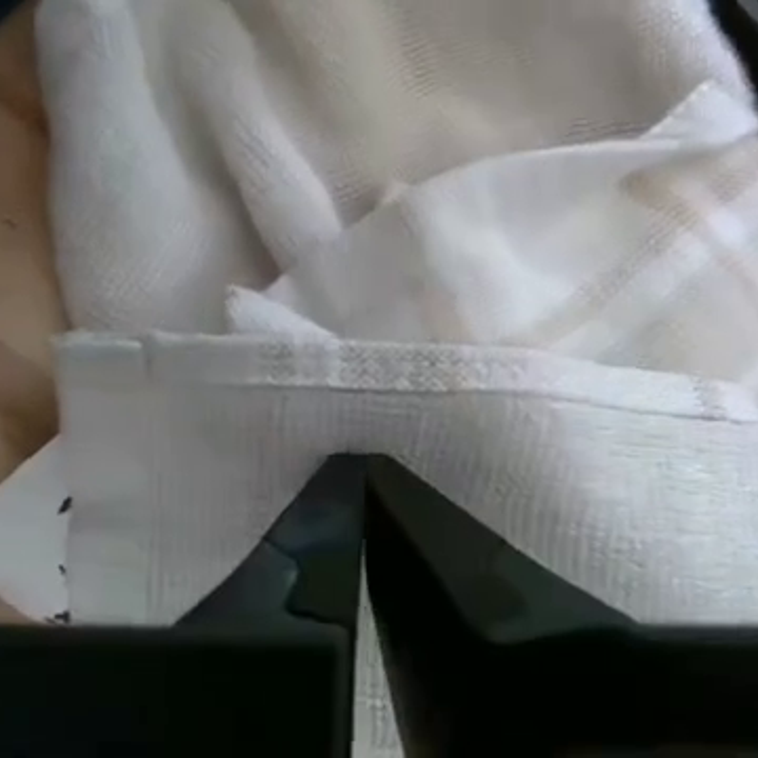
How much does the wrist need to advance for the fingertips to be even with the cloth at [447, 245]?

About 1.8 centimetres, forward only.

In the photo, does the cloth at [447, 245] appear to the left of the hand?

nope

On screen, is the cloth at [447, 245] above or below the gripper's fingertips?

In the photo, the cloth at [447, 245] is above the gripper's fingertips.

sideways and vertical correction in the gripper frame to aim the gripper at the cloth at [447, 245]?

It's 1.5 centimetres right and 3.6 centimetres up in the gripper's frame.

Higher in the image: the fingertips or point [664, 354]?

In the image, point [664, 354] appears higher than the fingertips.

